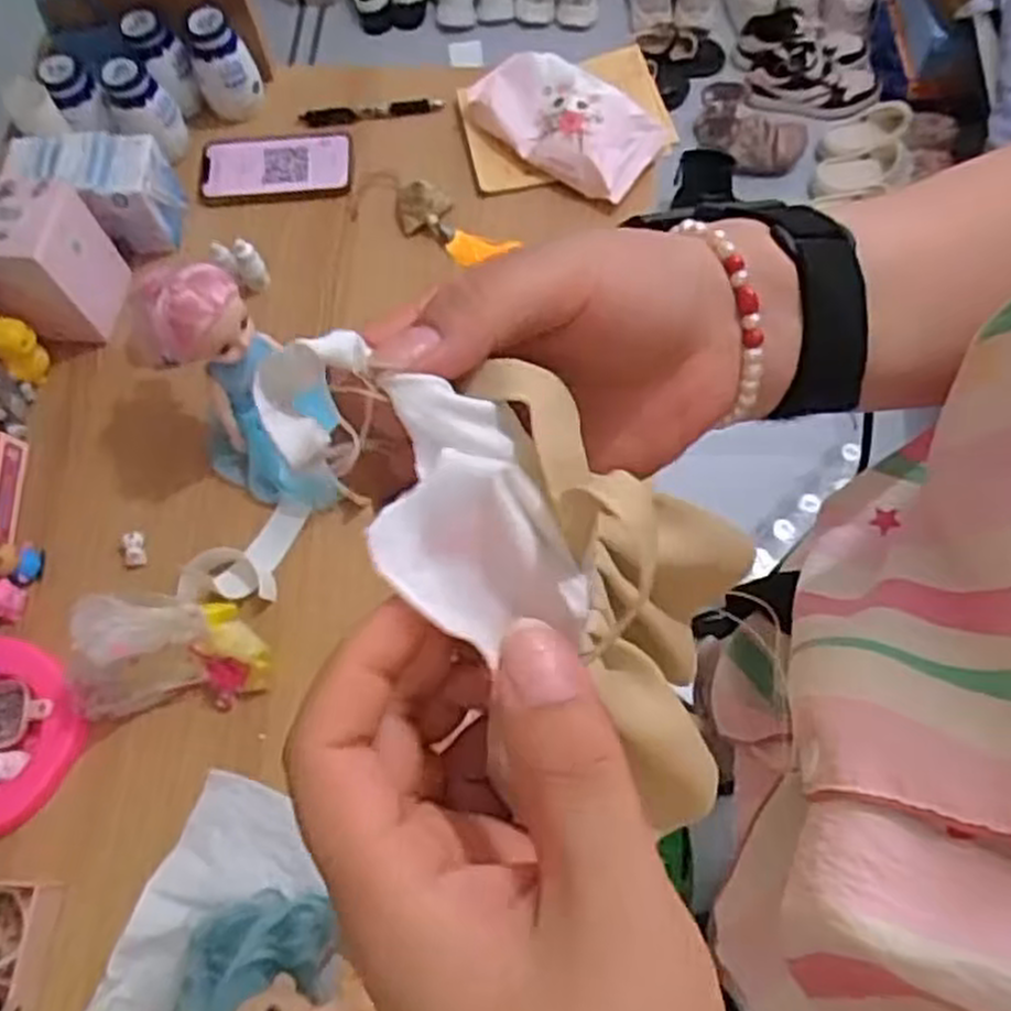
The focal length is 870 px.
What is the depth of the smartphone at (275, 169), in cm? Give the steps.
Edges: (200, 173), (352, 163)
Actual size parallel to the image plane ≈ 15.1 cm
Size in pixels = √((352 − 200)² + (173 − 163)²) = 152 px
Distance = focal length × actual size ÷ size in pixels = 870 × 15.1 ÷ 152 = 86.4 cm
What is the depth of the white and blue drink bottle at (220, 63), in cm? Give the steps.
Edges: (200, 6), (243, 121)
Actual size parallel to the image plane ≈ 12.2 cm
Size in pixels = √((243 − 200)² + (121 − 6)²) = 123 px
Distance = focal length × actual size ÷ size in pixels = 870 × 12.2 ÷ 123 = 86.3 cm
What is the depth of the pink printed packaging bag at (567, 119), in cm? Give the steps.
Edges: (481, 77), (643, 173)
Actual size parallel to the image plane ≈ 18.1 cm
Size in pixels = √((643 − 481)² + (173 − 77)²) = 188 px
Distance = focal length × actual size ÷ size in pixels = 870 × 18.1 ÷ 188 = 83.8 cm
